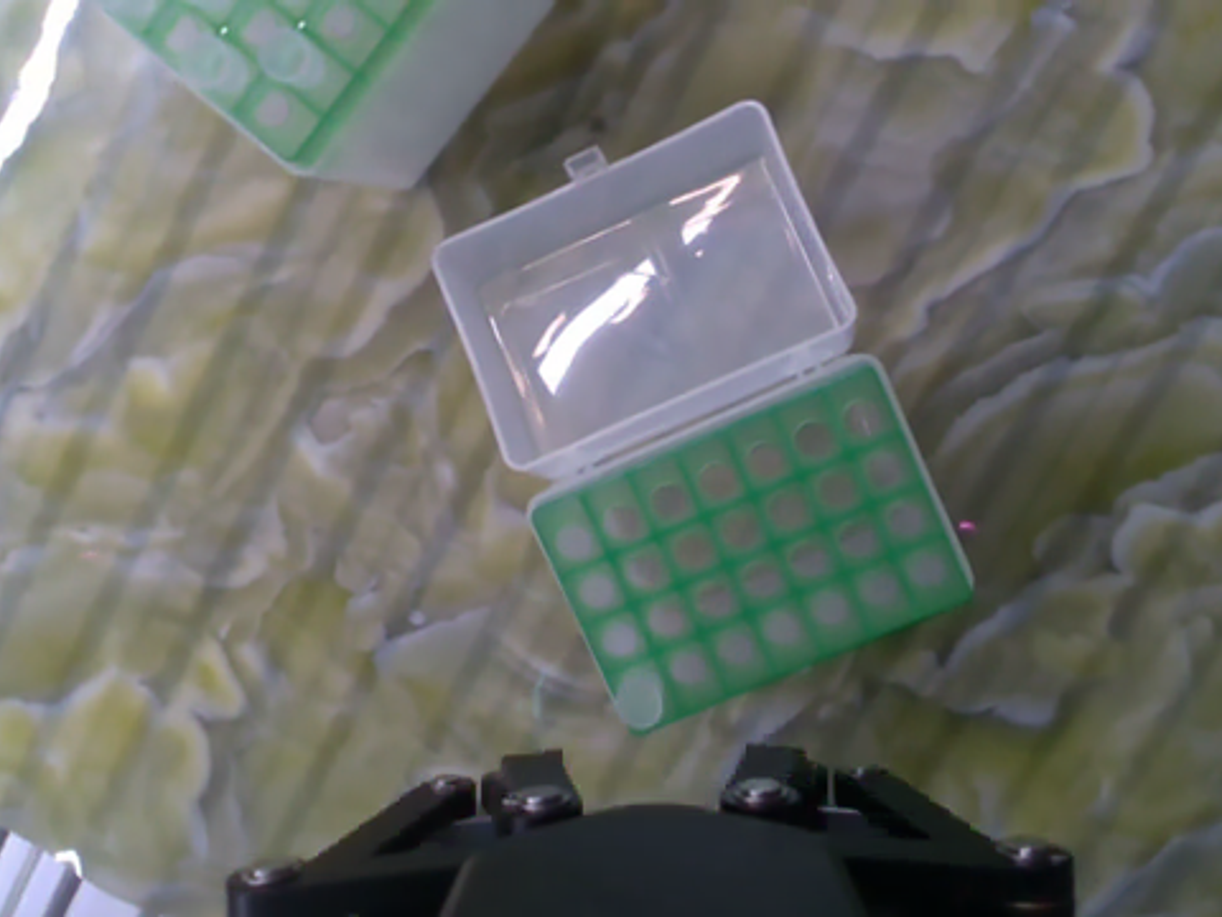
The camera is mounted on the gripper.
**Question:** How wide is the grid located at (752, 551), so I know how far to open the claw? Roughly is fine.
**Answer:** Around 8 cm

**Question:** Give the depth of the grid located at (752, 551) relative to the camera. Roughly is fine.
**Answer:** Around 37 cm

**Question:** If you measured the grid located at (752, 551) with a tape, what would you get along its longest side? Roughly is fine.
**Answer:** Around 12 cm

